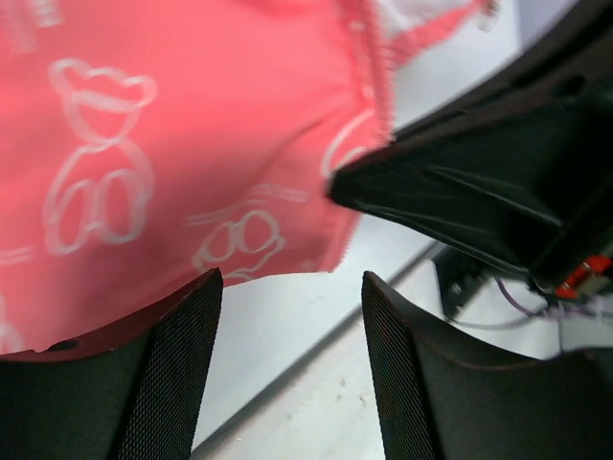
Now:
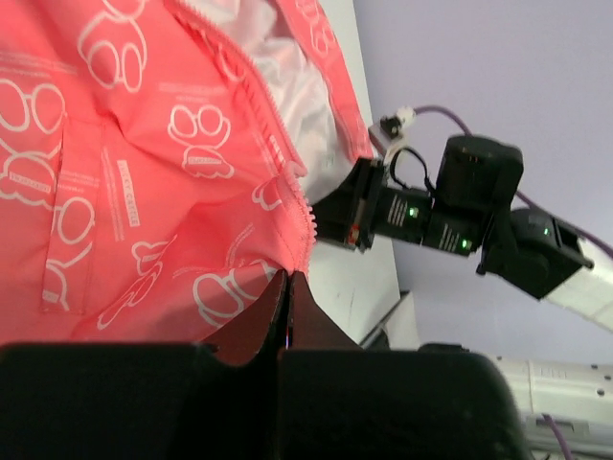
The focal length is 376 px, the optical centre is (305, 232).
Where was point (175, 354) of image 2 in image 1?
on the gripper
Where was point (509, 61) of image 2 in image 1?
out of view
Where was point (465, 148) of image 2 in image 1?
moved
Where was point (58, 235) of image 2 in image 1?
out of view
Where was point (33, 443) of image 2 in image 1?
on the gripper
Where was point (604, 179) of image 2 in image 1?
out of view
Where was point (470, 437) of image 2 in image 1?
on the gripper
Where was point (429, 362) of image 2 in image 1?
on the gripper
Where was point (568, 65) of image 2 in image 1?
out of view
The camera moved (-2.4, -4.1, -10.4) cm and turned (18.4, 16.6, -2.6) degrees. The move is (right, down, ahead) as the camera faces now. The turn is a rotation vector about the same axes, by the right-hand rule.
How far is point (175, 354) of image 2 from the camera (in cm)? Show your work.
Same point in image 1: it moves with the camera, so can't triangulate
Depth by eye ≈ 3.3 cm
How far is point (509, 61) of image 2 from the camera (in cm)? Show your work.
Same point in image 1: out of view, so can't triangulate
Depth by eye ≈ 64.5 cm
